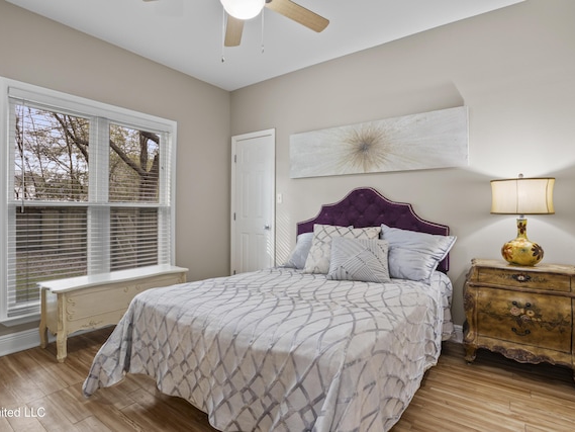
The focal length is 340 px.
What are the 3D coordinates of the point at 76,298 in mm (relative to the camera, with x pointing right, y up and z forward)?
(-1668, -654, 2648)

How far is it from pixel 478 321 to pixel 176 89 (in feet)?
12.5

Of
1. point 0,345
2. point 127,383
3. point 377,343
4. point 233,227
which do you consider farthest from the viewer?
point 233,227

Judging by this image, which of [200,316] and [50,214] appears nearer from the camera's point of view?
[200,316]

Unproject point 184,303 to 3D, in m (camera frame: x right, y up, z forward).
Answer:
(-0.60, -0.50, 1.95)

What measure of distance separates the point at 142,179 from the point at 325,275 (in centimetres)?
226

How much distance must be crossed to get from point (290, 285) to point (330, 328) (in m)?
0.91

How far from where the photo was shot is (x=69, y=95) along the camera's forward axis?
302cm

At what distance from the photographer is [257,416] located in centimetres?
149

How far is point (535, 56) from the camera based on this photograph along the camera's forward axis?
270 cm

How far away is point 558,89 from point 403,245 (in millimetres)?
1630

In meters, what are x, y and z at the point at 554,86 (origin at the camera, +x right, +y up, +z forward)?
(2.02, 0.98, 2.63)

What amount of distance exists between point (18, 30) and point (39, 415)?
113 inches

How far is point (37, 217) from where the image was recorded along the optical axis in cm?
289

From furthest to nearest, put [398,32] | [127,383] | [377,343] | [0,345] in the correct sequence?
[398,32]
[0,345]
[127,383]
[377,343]

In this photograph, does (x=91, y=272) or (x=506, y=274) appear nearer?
(x=506, y=274)

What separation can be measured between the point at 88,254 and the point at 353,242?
8.19ft

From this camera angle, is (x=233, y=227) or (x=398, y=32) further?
(x=233, y=227)

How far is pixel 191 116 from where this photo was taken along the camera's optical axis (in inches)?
163

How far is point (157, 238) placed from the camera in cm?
384

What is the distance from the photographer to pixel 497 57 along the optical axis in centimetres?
285

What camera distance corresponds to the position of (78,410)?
1918mm

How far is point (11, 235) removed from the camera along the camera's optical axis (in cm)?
271
